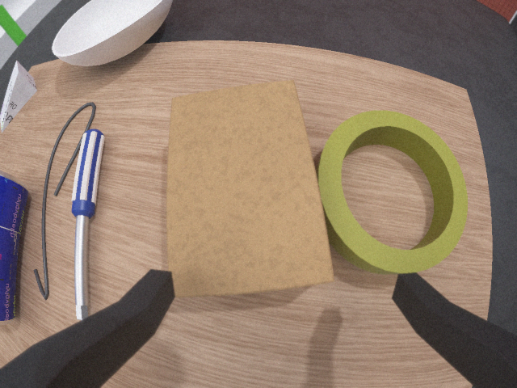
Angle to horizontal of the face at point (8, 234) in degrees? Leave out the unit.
80
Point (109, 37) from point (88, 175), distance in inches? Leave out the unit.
4.6
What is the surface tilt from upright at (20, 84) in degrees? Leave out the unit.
0
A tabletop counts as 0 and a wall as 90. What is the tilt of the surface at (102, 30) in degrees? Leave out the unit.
36
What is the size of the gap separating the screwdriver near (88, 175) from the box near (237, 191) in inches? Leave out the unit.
2.8
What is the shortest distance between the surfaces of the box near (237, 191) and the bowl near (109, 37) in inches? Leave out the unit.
4.1
